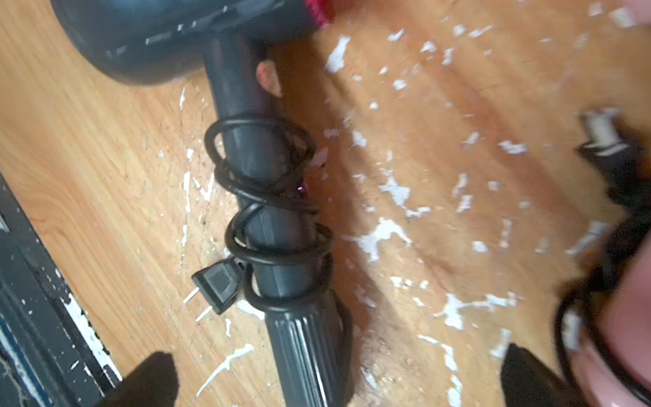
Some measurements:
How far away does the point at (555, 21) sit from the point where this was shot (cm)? It's 16 cm away.
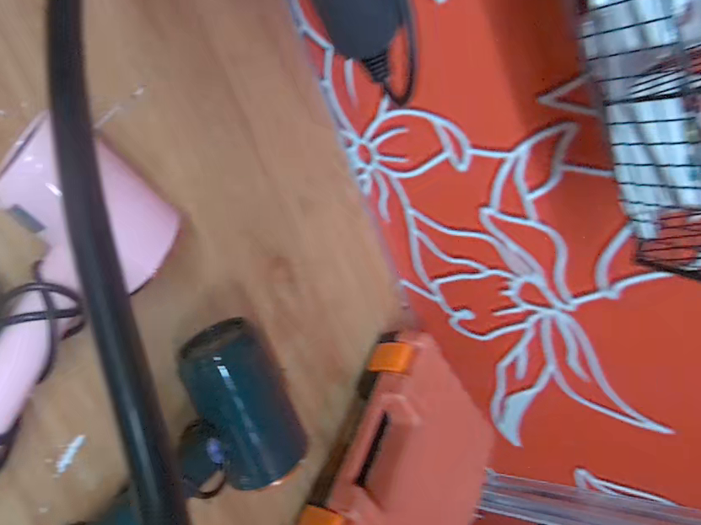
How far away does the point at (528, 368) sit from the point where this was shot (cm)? It's 75 cm away.
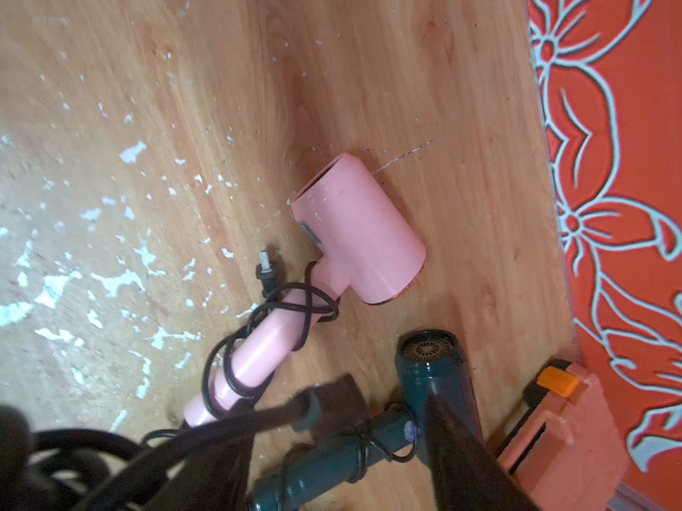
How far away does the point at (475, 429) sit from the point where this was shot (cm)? It's 29 cm away.
